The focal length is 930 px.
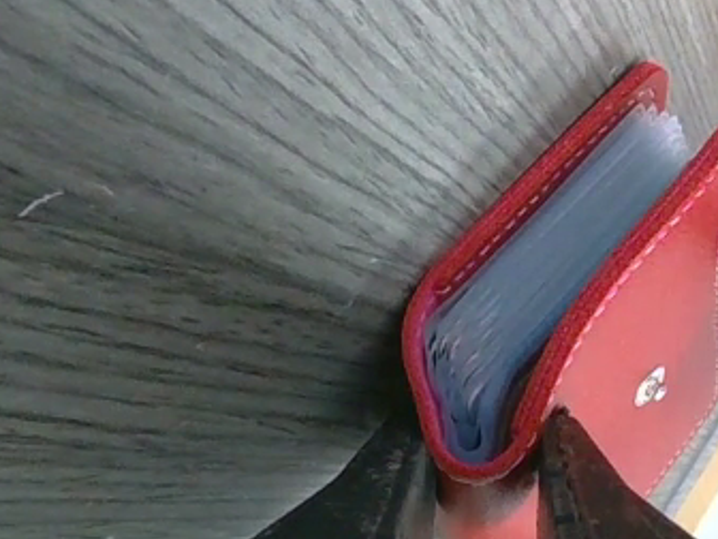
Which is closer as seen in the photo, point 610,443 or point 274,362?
point 274,362

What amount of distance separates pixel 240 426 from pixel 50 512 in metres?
0.026

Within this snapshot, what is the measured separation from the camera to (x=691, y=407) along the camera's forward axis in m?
0.187

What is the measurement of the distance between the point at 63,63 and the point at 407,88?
0.146ft

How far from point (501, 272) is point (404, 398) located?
3.1cm

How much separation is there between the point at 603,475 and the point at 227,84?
6.2cm

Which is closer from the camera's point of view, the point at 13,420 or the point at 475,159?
the point at 13,420

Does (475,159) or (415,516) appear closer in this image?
(415,516)

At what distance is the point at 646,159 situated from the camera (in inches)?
5.65

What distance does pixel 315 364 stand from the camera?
4.94 inches

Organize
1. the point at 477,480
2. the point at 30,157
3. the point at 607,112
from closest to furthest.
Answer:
the point at 30,157, the point at 477,480, the point at 607,112

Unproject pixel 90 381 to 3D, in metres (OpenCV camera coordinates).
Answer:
(-0.026, 0.011, 0.096)

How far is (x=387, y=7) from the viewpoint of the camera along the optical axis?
101mm

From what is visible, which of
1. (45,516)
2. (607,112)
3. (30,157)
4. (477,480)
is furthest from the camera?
(607,112)

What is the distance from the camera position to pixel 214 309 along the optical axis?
0.344ft

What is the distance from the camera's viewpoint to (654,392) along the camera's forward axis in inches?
6.54

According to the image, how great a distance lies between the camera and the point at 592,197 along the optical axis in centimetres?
13.9

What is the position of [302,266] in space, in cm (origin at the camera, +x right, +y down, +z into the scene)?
(-0.6, 0.0, 11.3)

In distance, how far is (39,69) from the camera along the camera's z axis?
7.6 cm

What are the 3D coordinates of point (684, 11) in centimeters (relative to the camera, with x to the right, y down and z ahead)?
(5.7, -4.5, 15.8)

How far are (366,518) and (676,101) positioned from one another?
11.7cm

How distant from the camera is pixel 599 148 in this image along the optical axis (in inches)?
5.66
